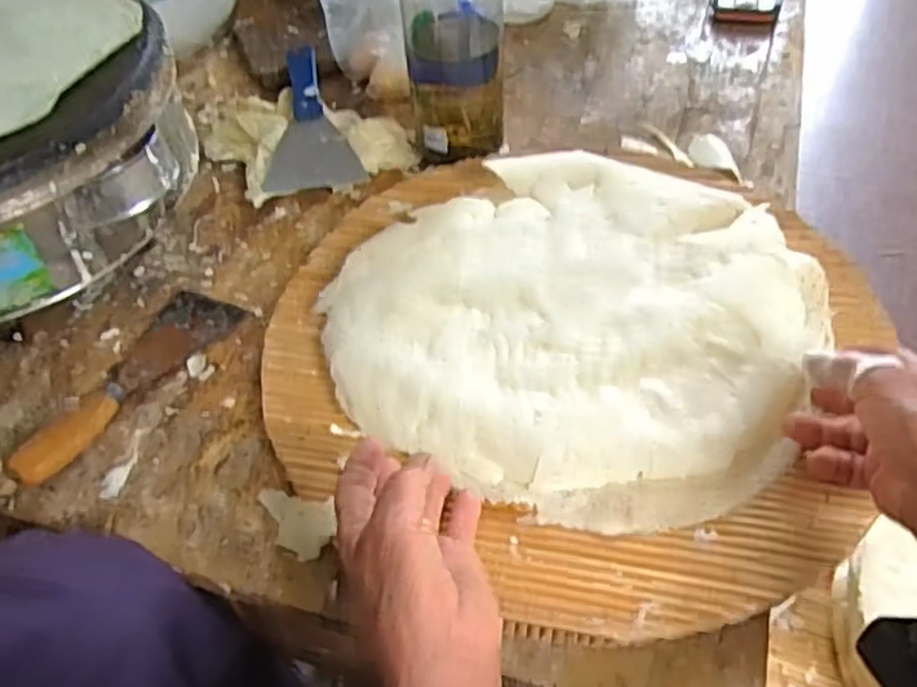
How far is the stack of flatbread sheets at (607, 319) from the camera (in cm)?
56.5
